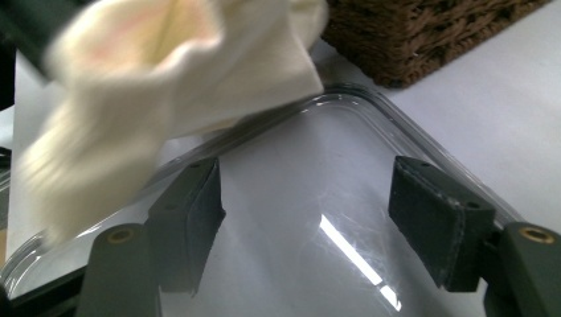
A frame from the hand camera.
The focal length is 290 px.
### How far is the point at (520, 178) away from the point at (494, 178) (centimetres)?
Around 0.9 cm

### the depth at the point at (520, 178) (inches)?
Around 4.4 in

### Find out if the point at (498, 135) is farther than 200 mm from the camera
No

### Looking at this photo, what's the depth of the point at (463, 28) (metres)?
Around 0.134 m

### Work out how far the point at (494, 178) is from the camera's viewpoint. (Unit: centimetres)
Around 11.4 cm

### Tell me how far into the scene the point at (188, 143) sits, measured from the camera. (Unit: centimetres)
Around 15.5 cm

